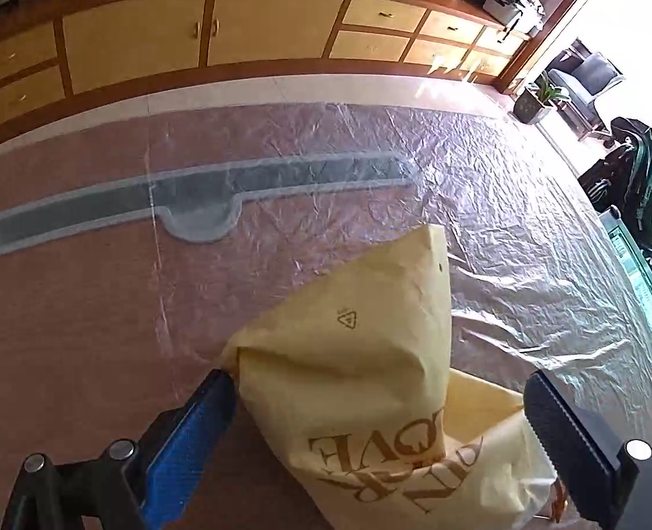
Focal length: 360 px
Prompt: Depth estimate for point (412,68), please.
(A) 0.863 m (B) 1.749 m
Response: B

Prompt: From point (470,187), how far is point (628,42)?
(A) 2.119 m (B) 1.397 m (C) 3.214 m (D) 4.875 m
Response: C

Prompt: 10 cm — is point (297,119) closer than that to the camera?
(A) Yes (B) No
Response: B

